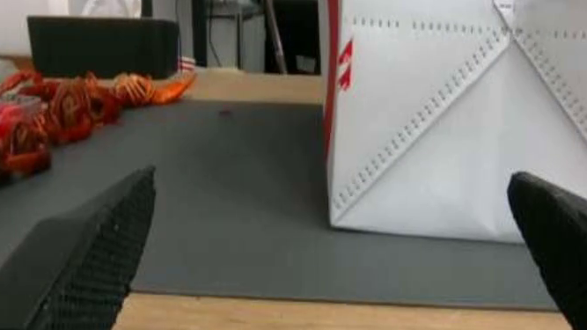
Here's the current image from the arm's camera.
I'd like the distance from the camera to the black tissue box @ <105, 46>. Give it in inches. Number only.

28.9

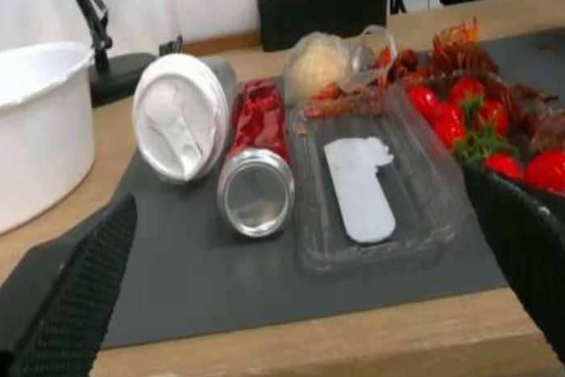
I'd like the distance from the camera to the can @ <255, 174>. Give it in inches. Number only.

10.9

